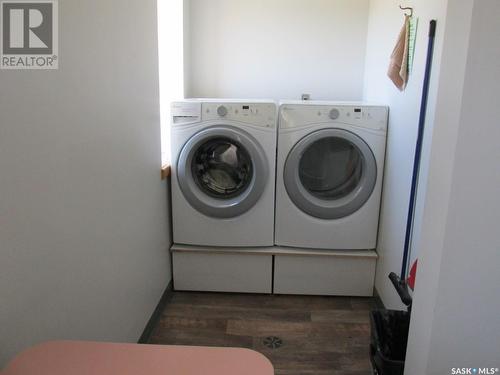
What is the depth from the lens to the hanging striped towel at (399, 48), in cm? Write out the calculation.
Opposite edges: (404, 14), (402, 90)
Real size across the view ≈ 39.6 cm
Size in the image = √((404 − 402)² + (90 − 14)²) = 76 px
Focal length ≈ 400 px
Depth = focal length × real size / size in the image = 400 × 39.6 / 76 = 208.4 cm
